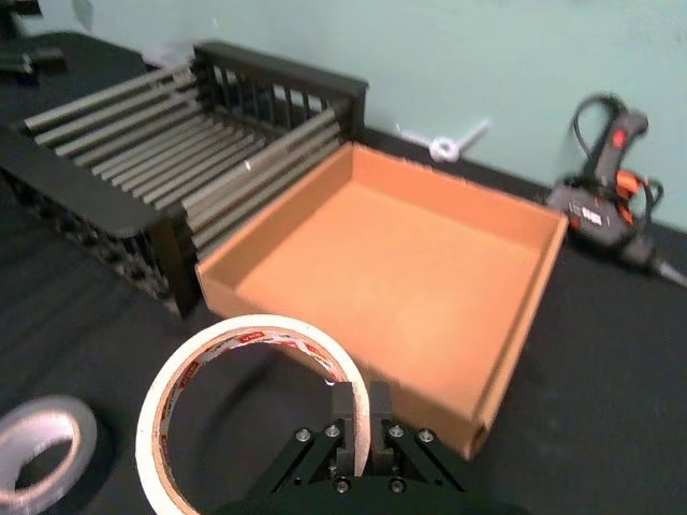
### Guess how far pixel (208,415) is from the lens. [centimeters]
Approx. 25.0 cm.

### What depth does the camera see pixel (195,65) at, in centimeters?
Approx. 45.7 cm.

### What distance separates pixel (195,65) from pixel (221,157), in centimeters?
Approx. 11.3 cm.

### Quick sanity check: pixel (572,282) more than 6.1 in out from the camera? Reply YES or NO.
YES.

